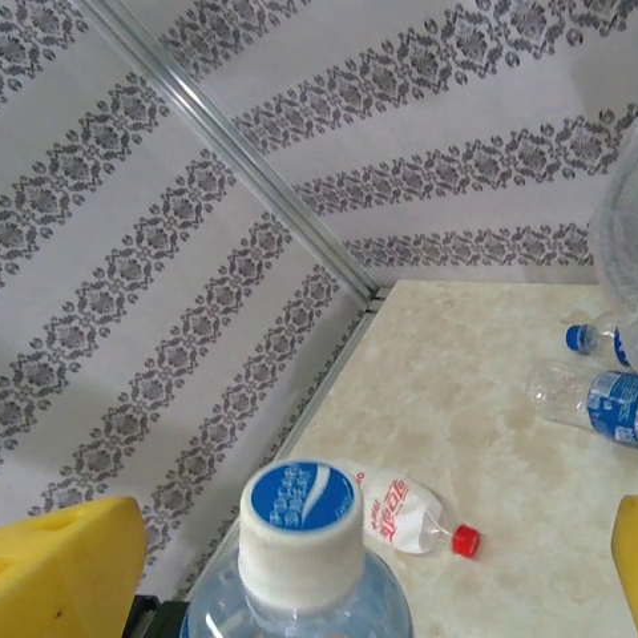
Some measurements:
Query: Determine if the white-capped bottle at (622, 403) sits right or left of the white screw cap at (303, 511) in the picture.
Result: right
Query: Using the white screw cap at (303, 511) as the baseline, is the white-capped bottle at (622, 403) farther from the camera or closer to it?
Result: farther
